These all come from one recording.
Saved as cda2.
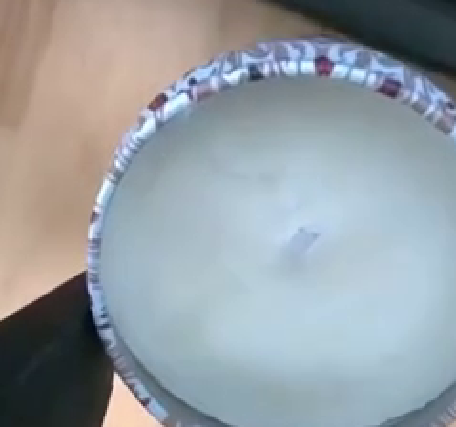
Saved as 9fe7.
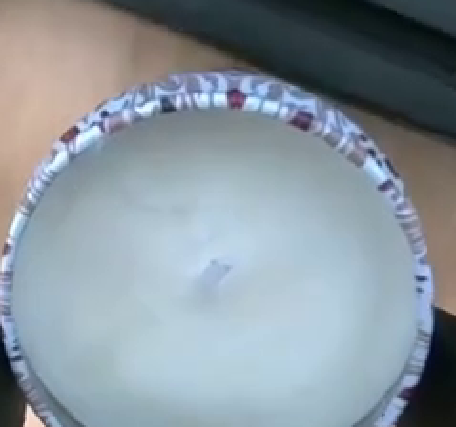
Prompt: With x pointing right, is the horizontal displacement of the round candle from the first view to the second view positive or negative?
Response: negative

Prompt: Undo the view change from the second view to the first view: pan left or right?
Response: right

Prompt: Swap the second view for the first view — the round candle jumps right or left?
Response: right

